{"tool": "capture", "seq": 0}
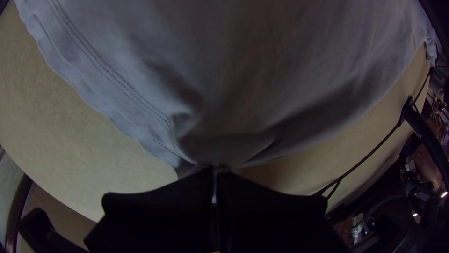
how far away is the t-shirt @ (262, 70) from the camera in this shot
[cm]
7.8cm.
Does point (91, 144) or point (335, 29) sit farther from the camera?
Point (91, 144).
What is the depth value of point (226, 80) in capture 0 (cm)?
7.9cm.
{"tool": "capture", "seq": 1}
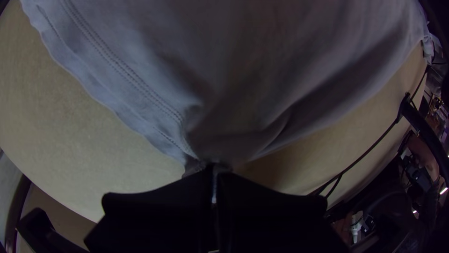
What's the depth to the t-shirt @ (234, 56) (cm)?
7.4cm.
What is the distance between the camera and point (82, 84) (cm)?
7.1cm.
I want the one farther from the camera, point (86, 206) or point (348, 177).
Point (348, 177).
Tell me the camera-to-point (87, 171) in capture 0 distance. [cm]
12.0cm.
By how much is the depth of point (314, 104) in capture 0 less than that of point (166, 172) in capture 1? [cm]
3.2cm.
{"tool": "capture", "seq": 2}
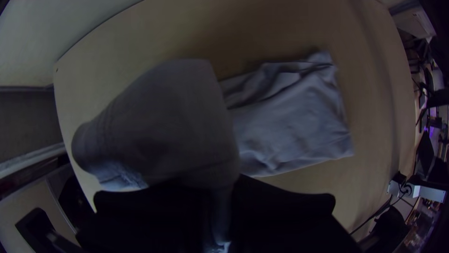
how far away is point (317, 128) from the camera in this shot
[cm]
23.8cm.
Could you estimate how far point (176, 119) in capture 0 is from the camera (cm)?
8.9cm.
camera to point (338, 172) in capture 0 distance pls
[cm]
17.0cm.
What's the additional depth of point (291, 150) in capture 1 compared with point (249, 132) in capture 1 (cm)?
2.8cm.
